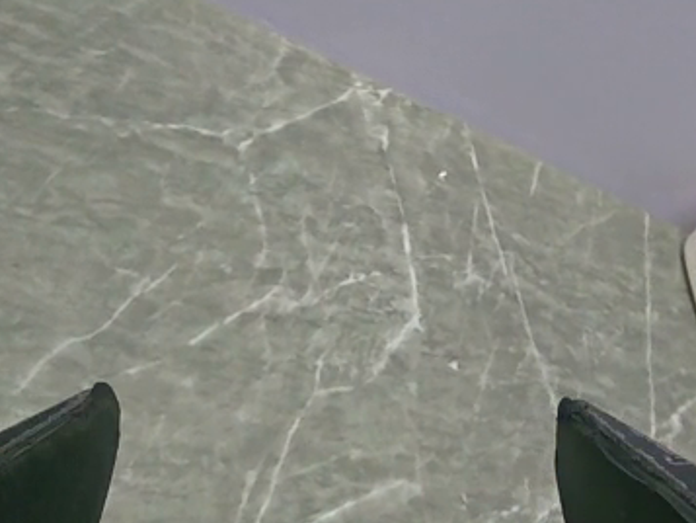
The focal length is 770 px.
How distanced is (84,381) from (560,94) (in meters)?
0.519

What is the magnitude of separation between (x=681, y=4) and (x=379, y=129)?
0.911 ft

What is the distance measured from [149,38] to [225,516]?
1.225 ft

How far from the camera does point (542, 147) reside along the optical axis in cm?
77.7

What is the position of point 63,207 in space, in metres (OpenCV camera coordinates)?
(-0.172, -0.032, 0.468)

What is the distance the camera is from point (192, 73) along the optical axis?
597mm

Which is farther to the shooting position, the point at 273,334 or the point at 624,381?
the point at 624,381

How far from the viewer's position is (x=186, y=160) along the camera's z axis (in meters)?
0.540

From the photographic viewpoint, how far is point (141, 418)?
1.345ft

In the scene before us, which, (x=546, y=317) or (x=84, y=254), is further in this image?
(x=546, y=317)

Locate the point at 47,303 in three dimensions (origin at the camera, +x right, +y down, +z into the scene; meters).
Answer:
(-0.166, 0.024, 0.424)

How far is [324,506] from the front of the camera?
1.415ft

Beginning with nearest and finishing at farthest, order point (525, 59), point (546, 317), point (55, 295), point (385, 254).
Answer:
point (55, 295) < point (385, 254) < point (546, 317) < point (525, 59)

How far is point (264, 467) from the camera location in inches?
16.86

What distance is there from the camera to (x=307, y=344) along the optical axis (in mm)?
496

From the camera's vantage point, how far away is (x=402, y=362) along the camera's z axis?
1.732 ft

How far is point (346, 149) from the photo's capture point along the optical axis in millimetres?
635

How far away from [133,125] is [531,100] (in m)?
0.383

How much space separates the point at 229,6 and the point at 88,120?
0.685ft

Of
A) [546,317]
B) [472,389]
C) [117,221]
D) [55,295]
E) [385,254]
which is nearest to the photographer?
[55,295]

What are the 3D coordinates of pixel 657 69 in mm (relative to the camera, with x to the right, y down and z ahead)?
(285, -175, 706)

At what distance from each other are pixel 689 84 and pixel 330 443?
0.500 m

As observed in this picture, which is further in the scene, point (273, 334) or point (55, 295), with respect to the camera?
point (273, 334)
